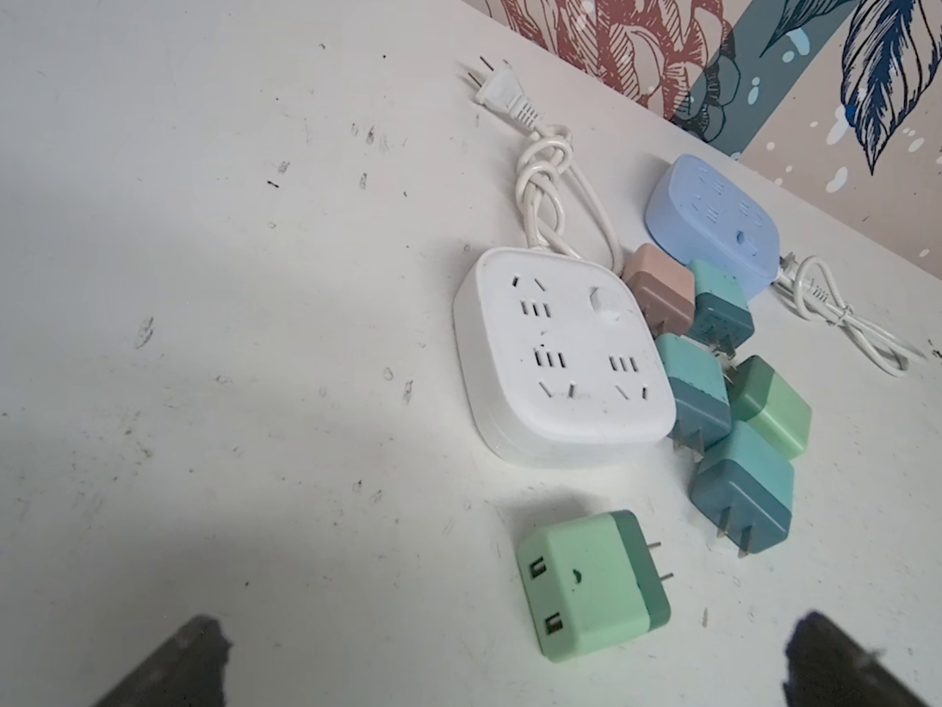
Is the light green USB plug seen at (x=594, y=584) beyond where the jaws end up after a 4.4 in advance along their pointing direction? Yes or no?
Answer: no
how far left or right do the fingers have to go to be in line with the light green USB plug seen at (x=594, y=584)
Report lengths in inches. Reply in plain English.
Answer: Approximately 1.3 in to the right.
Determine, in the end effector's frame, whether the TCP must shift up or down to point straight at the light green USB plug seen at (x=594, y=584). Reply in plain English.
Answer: It's down.
